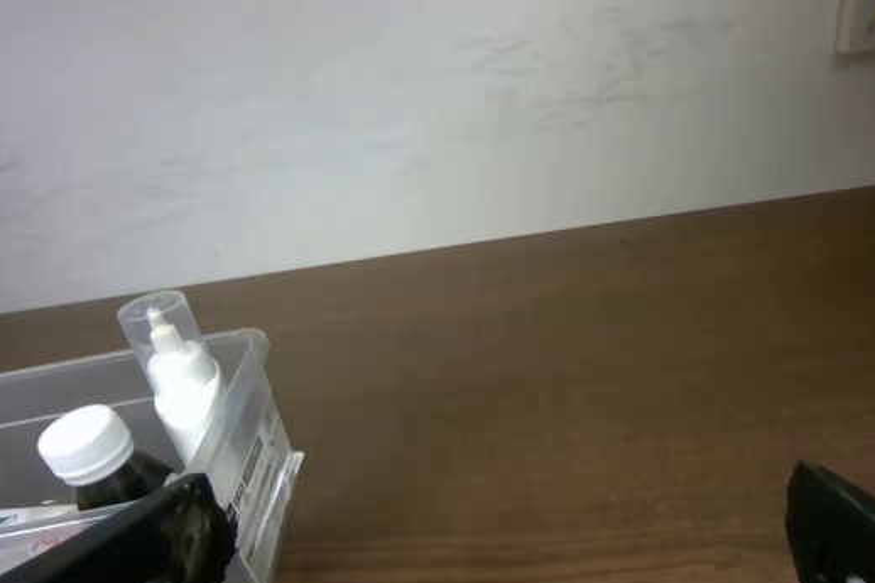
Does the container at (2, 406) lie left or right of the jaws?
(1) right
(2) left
(2)
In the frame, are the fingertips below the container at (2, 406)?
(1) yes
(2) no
(1)
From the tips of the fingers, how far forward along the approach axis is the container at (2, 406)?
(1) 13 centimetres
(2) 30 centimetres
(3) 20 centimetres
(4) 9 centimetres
(3)
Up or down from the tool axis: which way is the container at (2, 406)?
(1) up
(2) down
(2)
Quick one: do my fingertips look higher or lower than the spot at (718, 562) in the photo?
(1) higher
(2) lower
(1)
